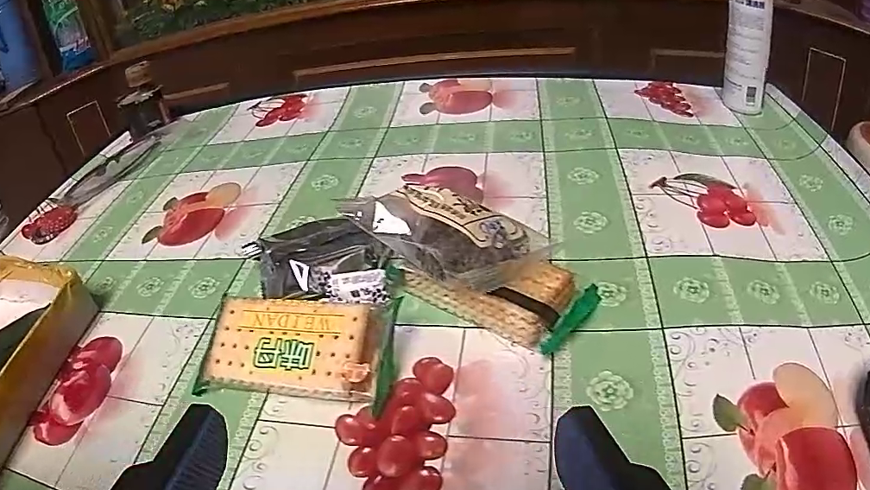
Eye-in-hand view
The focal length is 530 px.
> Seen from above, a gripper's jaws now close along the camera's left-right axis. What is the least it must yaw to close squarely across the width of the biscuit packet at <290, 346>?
79°
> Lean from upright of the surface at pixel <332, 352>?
69°
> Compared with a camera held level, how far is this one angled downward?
37°
